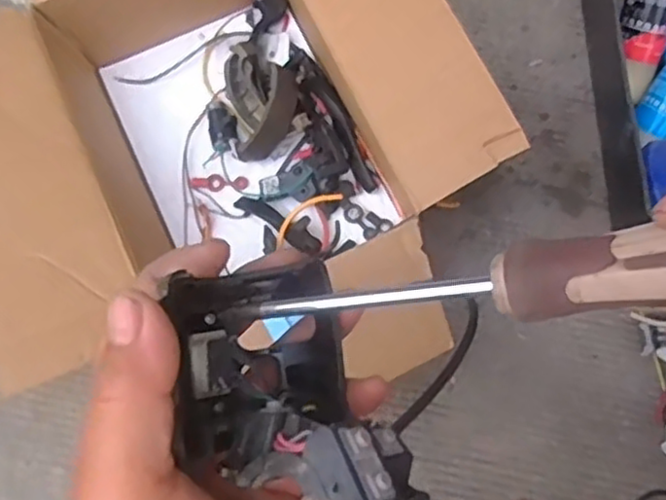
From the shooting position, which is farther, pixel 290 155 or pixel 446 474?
pixel 290 155

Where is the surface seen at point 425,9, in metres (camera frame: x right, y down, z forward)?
(0.073, -0.189, 0.520)

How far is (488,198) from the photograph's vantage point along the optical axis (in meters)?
0.660

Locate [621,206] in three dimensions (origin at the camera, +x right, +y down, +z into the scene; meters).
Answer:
(0.275, -0.040, 0.613)

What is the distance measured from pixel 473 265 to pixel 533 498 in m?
0.215

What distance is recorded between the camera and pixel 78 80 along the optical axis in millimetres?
659

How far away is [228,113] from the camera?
2.259ft

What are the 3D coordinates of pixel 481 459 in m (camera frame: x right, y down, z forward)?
(0.135, 0.185, 0.609)

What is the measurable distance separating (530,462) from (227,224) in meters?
0.351

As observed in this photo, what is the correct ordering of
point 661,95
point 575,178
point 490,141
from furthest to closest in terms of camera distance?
1. point 575,178
2. point 661,95
3. point 490,141

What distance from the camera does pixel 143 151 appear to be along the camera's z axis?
0.705 metres

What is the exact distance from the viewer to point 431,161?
0.524 metres

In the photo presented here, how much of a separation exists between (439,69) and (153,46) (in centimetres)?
34.5

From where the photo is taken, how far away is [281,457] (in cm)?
21.0

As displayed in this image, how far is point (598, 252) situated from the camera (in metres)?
0.191

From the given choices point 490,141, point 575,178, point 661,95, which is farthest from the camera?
point 575,178

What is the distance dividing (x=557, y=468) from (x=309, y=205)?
32.3cm

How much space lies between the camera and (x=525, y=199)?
0.654 meters

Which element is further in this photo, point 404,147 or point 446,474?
point 446,474

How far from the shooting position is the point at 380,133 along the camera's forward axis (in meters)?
0.535

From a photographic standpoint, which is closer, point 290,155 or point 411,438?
point 411,438

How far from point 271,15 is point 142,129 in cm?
17.1

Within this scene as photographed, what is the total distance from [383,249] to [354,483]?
0.336 meters
